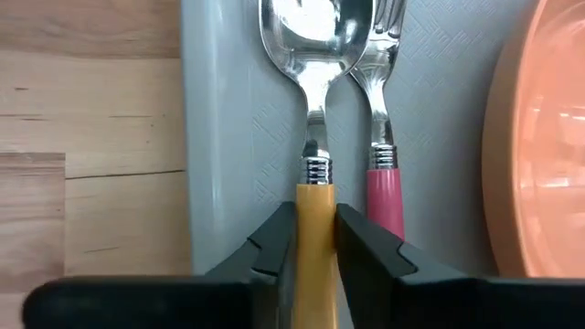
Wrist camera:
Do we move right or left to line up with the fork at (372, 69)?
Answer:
Right
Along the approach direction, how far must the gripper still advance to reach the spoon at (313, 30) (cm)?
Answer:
1.4 cm
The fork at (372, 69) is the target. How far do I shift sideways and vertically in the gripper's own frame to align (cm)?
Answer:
Right: 1.8 cm; up: 5.2 cm
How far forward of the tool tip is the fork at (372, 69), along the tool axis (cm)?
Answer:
1.6 cm
